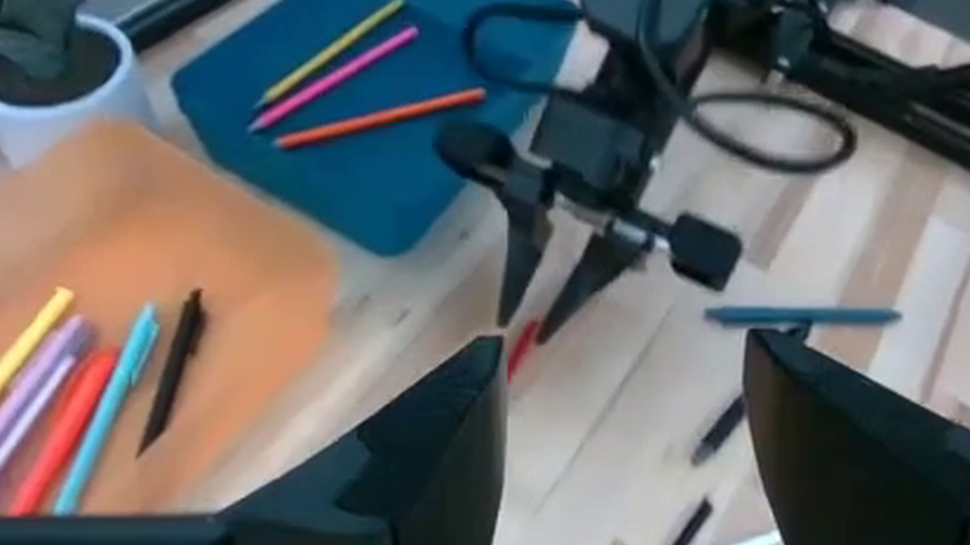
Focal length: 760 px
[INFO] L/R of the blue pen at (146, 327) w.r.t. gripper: Left.
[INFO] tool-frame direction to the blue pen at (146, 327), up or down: Down.
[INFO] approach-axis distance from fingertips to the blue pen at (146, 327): 301 mm.
